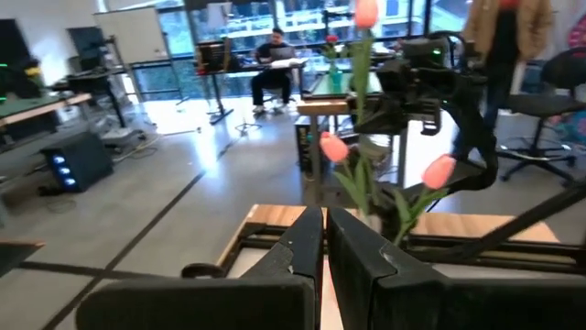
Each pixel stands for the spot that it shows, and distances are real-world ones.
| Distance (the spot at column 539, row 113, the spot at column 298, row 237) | 2.69 metres |
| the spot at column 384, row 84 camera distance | 0.51 metres |
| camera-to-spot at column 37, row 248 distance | 2.17 metres |
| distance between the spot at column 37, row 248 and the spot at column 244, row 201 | 1.55 metres |
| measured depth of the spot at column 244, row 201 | 2.50 metres |
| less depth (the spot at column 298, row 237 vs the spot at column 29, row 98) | the spot at column 298, row 237 |
